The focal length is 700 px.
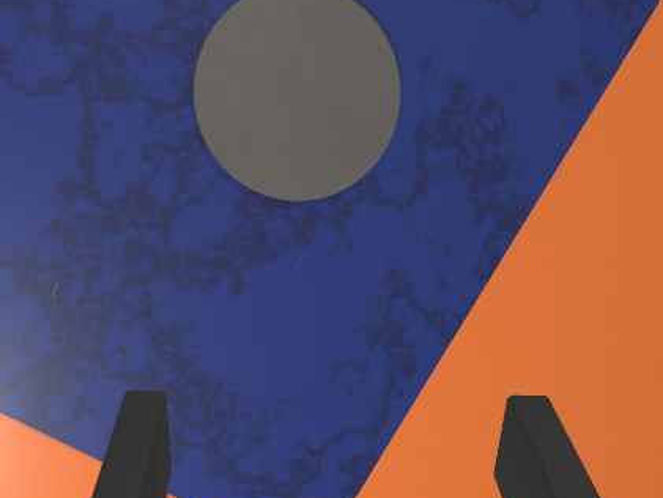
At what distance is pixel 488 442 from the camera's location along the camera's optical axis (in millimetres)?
374

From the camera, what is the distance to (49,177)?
0.280m

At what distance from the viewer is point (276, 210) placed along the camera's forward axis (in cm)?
31.4

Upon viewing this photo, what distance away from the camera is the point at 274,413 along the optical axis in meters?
0.330

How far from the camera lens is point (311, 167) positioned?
31.2 cm

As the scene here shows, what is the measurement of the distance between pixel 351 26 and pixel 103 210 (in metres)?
0.136

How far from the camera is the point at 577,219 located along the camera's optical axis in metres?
0.370

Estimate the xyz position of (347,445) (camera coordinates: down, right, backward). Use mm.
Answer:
(95, 7, -345)

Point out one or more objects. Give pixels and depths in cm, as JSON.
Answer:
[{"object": "coaster", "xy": [296, 92], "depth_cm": 30.4}]

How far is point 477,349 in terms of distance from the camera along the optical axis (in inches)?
14.29

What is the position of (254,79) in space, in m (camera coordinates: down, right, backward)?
(-0.073, -0.033, -0.297)

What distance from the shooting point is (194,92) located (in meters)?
0.290

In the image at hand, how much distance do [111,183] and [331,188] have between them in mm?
97
